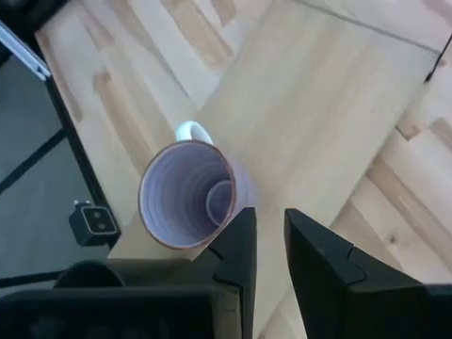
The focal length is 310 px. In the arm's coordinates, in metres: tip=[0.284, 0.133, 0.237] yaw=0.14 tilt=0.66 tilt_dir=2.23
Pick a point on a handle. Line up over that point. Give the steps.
Handle: at (189, 131)
Spot straight below the gripper: (340, 229)
Offset right in the picture ≈ -0.115 m
Offset up in the picture ≈ 0.085 m
Picture right, in the arm's axes = (cos(yaw), sin(yaw)) = (cos(0.14), sin(0.14)) = (0.990, 0.140)
Picture up, in the arm's axes = (-sin(yaw), cos(yaw)) = (-0.140, 0.990)
Move = offset right × picture right + offset up × picture up = -0.115 × (0.990, 0.140) + 0.085 × (-0.140, 0.990) = (-0.126, 0.068) m
Target = tip + move = (0.284, 0.133) + (-0.126, 0.068) = (0.158, 0.201) m
Length of the move = √((-0.126)² + 0.068²) = 0.143 m
Lined up to begin with (within 0.02 m)? 0.143 ≥ 0.02, so no
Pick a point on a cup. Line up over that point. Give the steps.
Cup: at (196, 189)
Spot straight below the gripper: (340, 229)
Offset right in the picture ≈ -0.133 m
Offset up in the picture ≈ 0.039 m
Picture right, in the arm's axes = (cos(yaw), sin(yaw)) = (cos(0.14), sin(0.14)) = (0.990, 0.140)
Picture up, in the arm's axes = (-sin(yaw), cos(yaw)) = (-0.140, 0.990)
Move = offset right × picture right + offset up × picture up = -0.133 × (0.990, 0.140) + 0.039 × (-0.140, 0.990) = (-0.137, 0.020) m
Target = tip + move = (0.284, 0.133) + (-0.137, 0.020) = (0.147, 0.153) m
Length of the move = √((-0.137)² + 0.020²) = 0.138 m
Lined up to begin with (within 0.02 m)? 0.138 ≥ 0.02, so no
